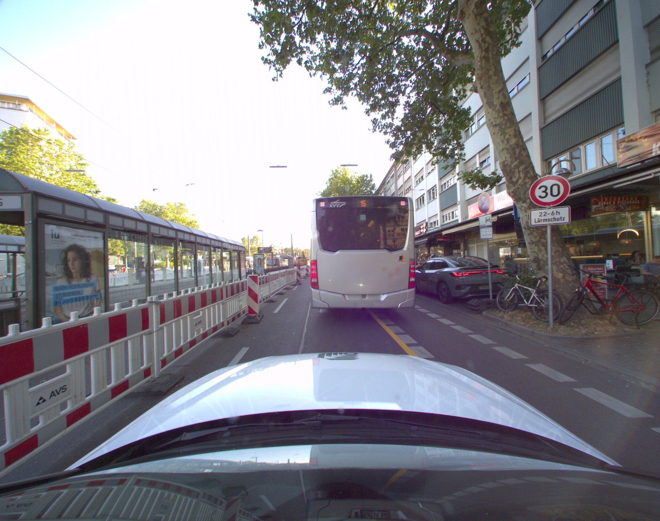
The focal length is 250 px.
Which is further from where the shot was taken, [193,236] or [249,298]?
[193,236]

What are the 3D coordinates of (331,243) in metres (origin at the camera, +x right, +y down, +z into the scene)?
(-0.08, -0.35, 5.81)

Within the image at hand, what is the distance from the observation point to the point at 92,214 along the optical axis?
504cm

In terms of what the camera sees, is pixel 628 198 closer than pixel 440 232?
Yes

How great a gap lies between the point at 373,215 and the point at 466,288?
4191 mm

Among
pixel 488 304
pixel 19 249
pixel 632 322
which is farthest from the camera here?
pixel 19 249

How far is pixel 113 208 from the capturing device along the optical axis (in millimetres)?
5845

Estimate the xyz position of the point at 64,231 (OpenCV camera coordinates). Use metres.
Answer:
(-4.89, -0.50, 4.47)

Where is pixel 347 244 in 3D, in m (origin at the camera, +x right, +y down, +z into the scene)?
(0.30, -0.34, 5.82)

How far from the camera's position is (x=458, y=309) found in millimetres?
7320

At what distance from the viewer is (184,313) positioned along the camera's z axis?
3736 mm

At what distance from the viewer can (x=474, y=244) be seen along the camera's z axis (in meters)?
17.9

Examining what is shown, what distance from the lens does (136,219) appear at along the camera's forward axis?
20.8ft

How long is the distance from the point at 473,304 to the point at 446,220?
652 inches

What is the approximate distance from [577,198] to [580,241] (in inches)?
255

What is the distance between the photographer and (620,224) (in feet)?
40.7

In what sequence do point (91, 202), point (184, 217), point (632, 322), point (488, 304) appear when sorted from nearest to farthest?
point (632, 322), point (91, 202), point (488, 304), point (184, 217)

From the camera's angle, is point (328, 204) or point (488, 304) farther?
point (488, 304)

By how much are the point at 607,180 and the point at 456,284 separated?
5.21 metres

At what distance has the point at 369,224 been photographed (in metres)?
5.76

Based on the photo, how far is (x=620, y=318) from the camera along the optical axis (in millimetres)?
4746

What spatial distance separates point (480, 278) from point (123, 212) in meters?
10.0

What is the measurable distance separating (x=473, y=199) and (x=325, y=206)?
16080mm
